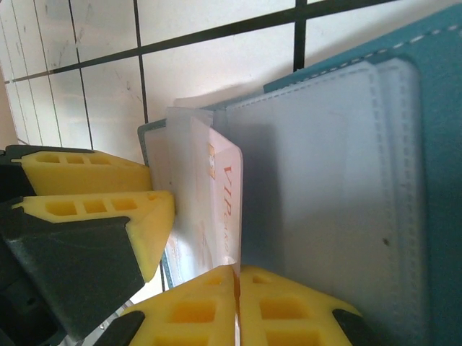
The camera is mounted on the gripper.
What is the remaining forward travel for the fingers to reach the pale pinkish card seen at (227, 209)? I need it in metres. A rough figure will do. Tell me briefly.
Estimated 0.01 meters.
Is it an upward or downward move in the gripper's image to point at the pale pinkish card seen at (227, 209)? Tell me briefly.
Move up in the image.
